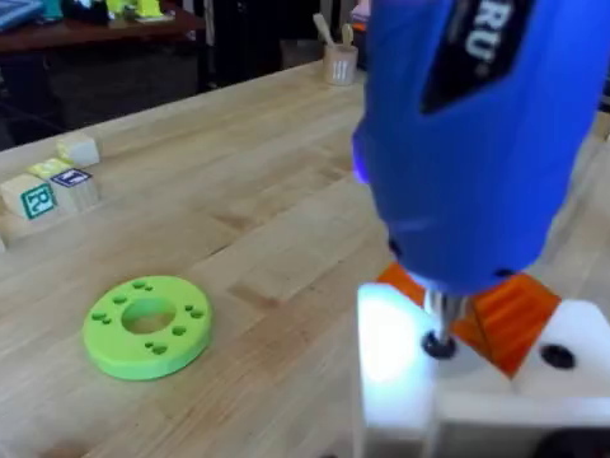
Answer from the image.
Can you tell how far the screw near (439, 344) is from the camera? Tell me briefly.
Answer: It's about 0.133 meters away.
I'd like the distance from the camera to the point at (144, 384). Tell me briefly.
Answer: Close to 0.332 meters.
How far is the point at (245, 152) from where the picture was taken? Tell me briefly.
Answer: Estimated at 0.617 meters.
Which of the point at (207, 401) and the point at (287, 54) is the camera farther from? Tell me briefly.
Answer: My answer is the point at (287, 54).
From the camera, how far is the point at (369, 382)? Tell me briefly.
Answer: 0.122 meters.
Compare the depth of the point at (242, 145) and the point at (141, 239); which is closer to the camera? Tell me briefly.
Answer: It's the point at (141, 239).
